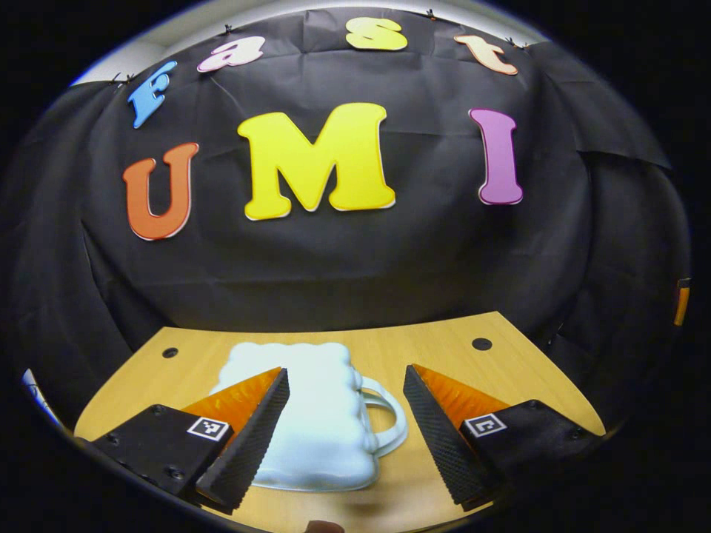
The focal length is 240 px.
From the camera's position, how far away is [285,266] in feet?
1.778

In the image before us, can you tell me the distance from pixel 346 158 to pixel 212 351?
0.637 meters

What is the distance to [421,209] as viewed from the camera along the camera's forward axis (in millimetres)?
506

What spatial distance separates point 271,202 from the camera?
485mm

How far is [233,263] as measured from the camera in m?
0.532

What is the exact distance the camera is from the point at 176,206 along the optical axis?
18.49 inches

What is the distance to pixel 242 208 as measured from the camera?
488mm

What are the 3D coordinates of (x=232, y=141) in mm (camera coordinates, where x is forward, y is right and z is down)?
(431, -291, -344)

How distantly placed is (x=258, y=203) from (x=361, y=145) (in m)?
0.274

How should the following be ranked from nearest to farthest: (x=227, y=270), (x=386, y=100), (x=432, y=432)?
1. (x=432, y=432)
2. (x=386, y=100)
3. (x=227, y=270)

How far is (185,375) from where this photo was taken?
394 millimetres

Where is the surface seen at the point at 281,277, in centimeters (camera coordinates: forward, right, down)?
(55.2, -18.1, 3.2)

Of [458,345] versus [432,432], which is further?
[458,345]

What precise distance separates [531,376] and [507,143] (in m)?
0.647

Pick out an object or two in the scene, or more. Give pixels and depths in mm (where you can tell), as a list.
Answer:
- wooden table (446, 354): 484 mm
- small pale ribbed suitcase (321, 428)

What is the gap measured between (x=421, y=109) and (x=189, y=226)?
2.186 feet

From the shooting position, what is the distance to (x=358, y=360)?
1.640 feet

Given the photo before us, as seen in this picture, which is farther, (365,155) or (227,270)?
(227,270)
